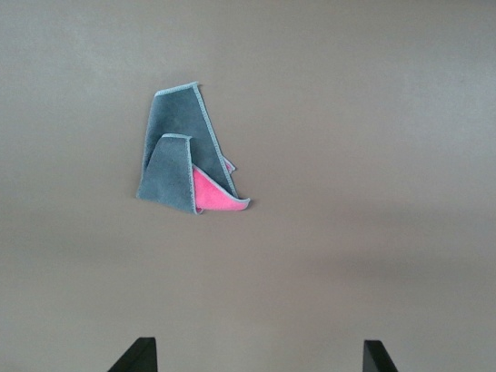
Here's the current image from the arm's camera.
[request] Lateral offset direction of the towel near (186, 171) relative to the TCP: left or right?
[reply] left
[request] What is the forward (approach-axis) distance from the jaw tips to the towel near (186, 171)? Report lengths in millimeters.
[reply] ~381 millimeters
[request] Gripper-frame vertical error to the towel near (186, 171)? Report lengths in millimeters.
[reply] up 88 millimeters
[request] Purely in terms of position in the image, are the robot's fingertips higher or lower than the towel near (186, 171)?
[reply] lower
